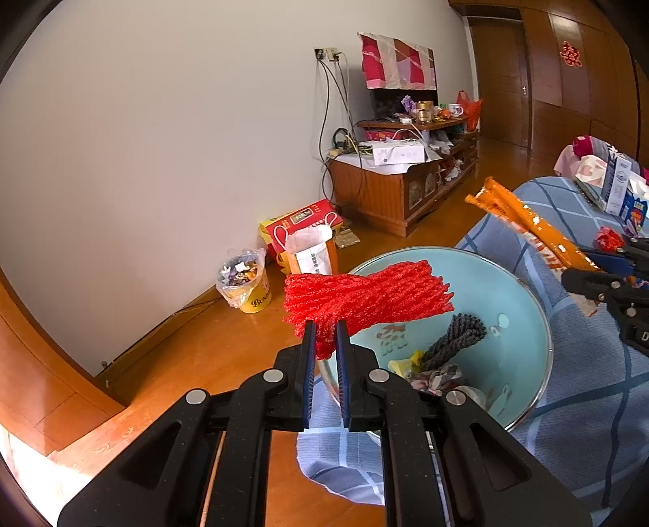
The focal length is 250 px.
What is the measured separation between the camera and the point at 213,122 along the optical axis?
86.4 centimetres

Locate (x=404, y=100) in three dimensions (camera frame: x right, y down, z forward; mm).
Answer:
(512, -1076, 1304)

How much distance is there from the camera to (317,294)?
0.446 feet

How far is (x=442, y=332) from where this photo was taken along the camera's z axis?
0.331m

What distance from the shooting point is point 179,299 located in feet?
3.446

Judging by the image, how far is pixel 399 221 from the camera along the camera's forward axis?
4.126 ft

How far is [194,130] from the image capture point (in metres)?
0.827

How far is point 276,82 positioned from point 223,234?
2.607 ft

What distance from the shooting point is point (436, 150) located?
3.953 feet

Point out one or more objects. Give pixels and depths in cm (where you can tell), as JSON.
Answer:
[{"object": "light blue basin", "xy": [544, 324]}, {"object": "red gift box", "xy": [304, 227], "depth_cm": 109.6}, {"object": "yellow bin", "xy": [243, 284], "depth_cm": 97.2}, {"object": "red foam net", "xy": [365, 300]}, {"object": "cluttered cabinet", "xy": [406, 191], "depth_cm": 114.5}, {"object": "tissue box", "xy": [621, 187]}]

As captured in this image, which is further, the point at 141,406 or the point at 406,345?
the point at 141,406

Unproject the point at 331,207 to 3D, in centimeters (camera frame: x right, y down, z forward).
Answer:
(3.0, -28.4, 118.0)

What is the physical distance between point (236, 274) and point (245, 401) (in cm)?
102.0

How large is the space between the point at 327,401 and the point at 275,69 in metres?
1.323

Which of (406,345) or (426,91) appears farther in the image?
(426,91)

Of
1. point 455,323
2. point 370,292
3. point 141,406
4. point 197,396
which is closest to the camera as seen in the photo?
point 197,396

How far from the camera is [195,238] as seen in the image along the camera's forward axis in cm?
101.9

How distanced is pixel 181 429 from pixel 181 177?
1.083 metres
